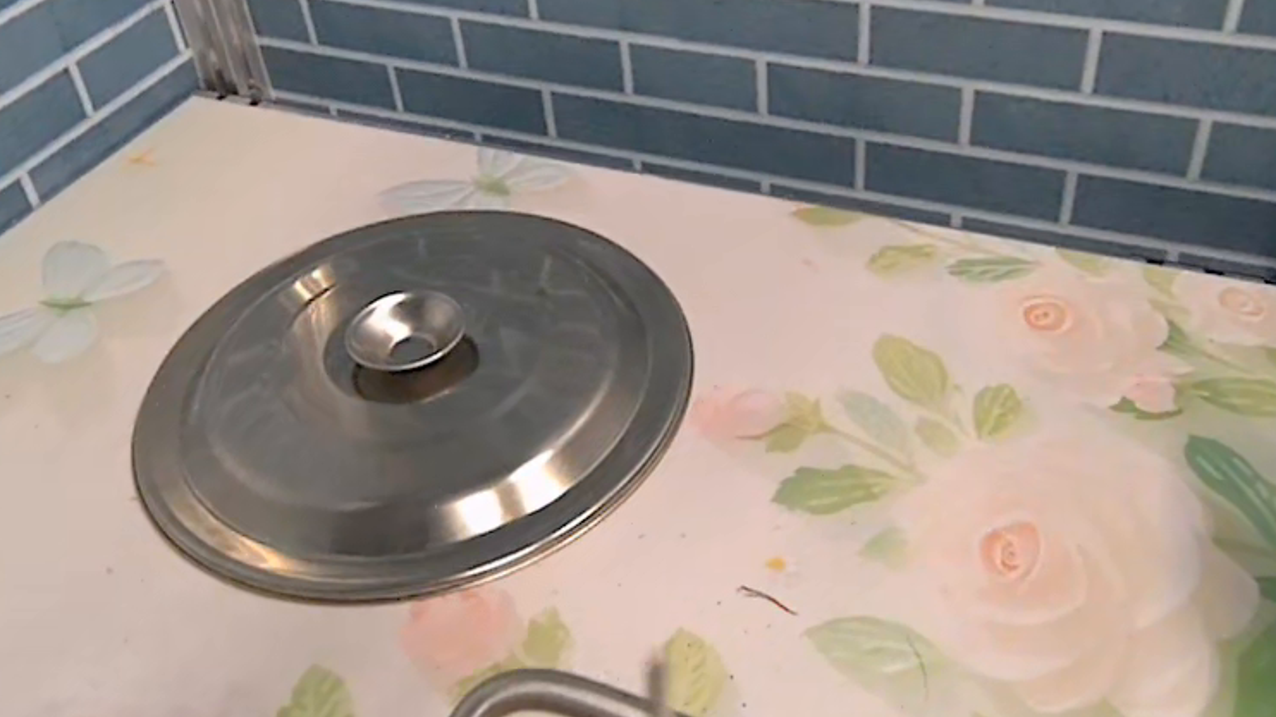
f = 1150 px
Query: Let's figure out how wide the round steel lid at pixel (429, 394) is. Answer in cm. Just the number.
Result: 25.3
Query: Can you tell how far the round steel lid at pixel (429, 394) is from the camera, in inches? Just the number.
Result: 20.6
